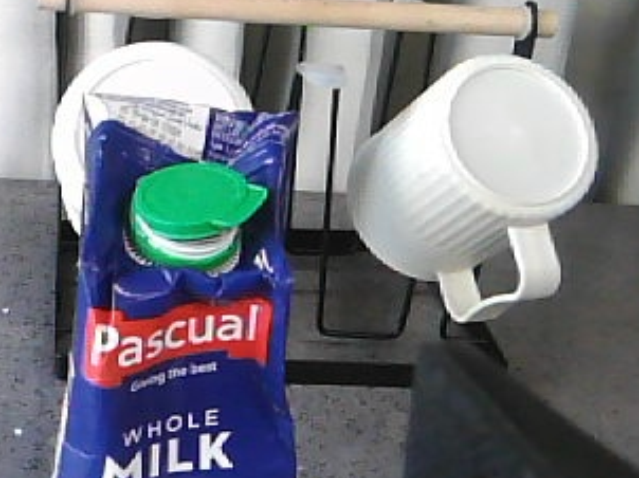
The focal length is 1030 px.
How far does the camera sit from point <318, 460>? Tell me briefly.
The photo places point <318, 460> at a depth of 0.478 m.
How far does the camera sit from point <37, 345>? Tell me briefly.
The photo places point <37, 345> at a depth of 0.516 m.
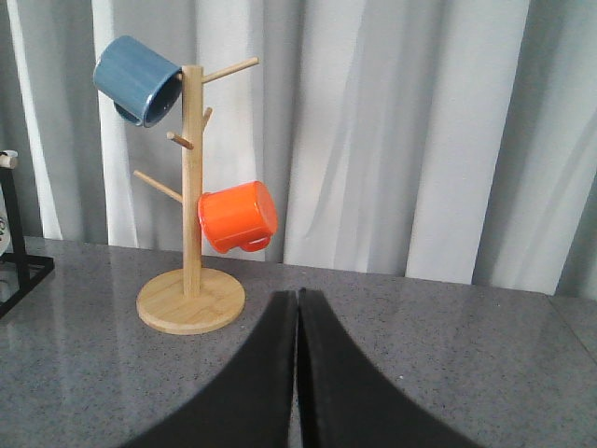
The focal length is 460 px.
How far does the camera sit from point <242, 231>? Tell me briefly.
The photo places point <242, 231> at a depth of 0.506 m.
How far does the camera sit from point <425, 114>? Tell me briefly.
The photo places point <425, 114> at a depth of 0.603 m.
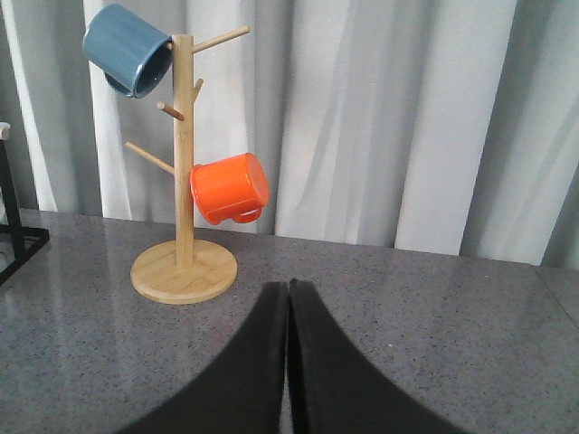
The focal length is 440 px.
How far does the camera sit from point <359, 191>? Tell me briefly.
The photo places point <359, 191> at a depth of 0.646 m.
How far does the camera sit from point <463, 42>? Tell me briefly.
The photo places point <463, 42> at a depth of 0.531 m.
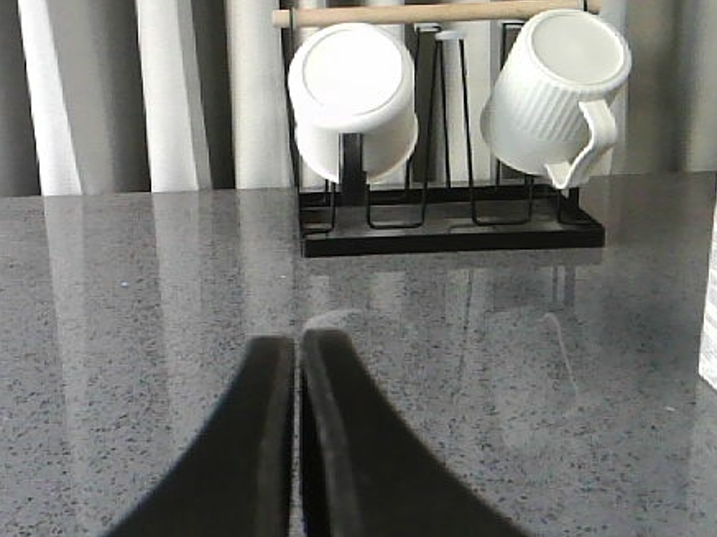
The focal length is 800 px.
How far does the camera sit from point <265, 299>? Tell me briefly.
The photo places point <265, 299> at a depth of 0.526 m.
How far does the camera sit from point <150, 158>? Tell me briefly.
The photo places point <150, 158> at a depth of 0.772 m.
